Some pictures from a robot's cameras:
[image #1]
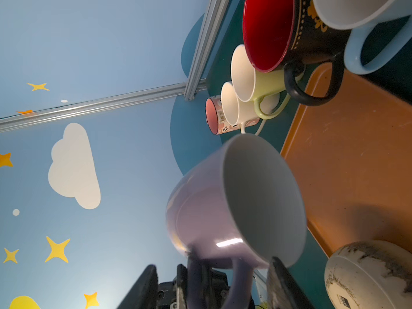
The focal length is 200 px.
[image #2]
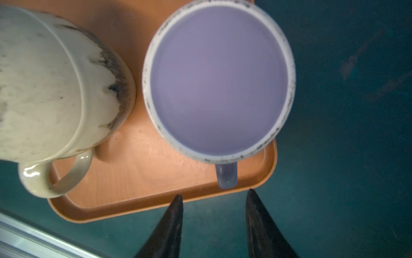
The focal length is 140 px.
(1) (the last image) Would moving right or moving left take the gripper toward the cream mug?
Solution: left
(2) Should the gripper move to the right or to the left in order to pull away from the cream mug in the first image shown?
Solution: left
